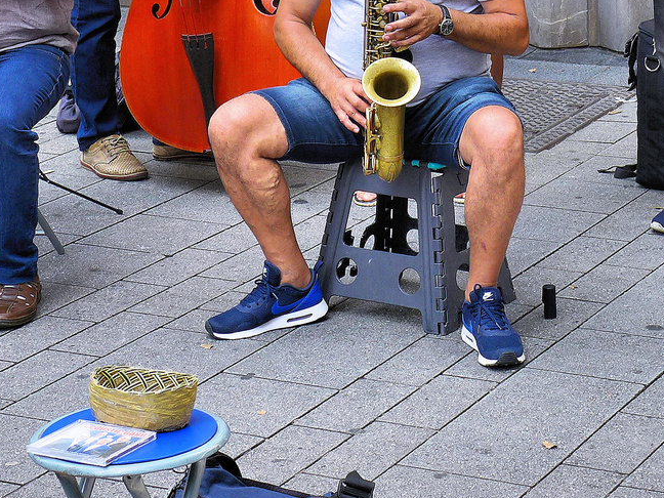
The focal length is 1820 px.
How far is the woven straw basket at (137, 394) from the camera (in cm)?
290.8
